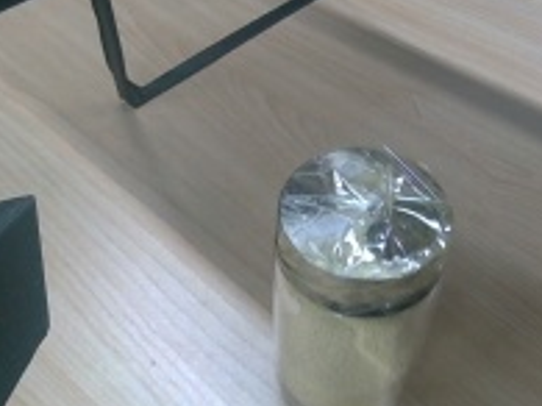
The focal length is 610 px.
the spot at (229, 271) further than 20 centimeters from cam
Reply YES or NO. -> YES
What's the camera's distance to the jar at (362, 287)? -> 24.6 centimeters
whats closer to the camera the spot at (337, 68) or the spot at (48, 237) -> the spot at (48, 237)
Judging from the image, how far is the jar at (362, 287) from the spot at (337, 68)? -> 33.7 centimeters
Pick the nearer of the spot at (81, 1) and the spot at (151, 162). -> the spot at (151, 162)
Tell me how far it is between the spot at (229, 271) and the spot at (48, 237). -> 13.3 centimeters
